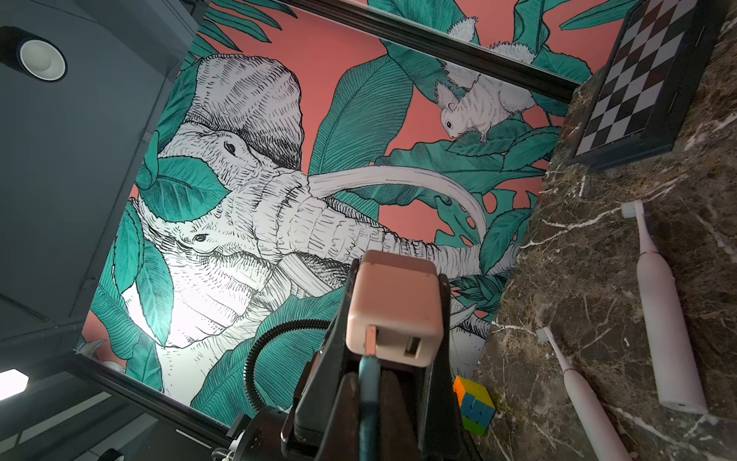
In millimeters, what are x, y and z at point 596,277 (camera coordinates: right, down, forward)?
(304, 49, 338)

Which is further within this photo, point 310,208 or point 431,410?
point 310,208

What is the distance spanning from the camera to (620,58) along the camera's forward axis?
1.282 ft

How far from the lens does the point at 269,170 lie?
63.8 centimetres

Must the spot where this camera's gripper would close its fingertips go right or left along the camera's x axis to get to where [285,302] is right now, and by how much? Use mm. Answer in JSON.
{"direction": "left", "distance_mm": 196}

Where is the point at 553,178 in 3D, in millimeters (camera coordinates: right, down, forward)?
(383, -110, 524)

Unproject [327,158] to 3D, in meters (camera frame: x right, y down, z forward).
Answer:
(-0.092, -0.179, 0.635)

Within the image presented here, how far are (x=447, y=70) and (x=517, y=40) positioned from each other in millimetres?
150

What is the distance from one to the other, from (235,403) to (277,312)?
233mm

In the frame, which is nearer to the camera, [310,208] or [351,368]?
[351,368]

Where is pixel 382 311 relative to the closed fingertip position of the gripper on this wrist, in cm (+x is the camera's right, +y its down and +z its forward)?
(0.7, -2.1, 1.5)

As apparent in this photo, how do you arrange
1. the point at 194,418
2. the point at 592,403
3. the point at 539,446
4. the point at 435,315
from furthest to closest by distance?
the point at 194,418, the point at 539,446, the point at 592,403, the point at 435,315

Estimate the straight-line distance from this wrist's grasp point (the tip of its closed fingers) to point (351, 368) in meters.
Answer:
0.048

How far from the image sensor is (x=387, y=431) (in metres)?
0.066

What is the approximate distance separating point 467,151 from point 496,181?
0.098 m

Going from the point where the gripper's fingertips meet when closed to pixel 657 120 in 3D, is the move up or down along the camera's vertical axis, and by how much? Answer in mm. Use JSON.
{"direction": "up", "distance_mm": 178}

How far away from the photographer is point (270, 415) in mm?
216

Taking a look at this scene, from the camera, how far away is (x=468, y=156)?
621 mm

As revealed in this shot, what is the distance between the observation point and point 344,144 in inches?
25.03

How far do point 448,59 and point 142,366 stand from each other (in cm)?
104.4

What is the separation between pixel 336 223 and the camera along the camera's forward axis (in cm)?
63.0

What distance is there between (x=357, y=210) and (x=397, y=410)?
56.5 cm

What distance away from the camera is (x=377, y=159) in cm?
63.1

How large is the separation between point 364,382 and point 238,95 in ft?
2.469

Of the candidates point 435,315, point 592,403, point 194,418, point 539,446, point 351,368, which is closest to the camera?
point 435,315

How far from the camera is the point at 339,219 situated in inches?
24.78

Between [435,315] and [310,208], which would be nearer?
[435,315]
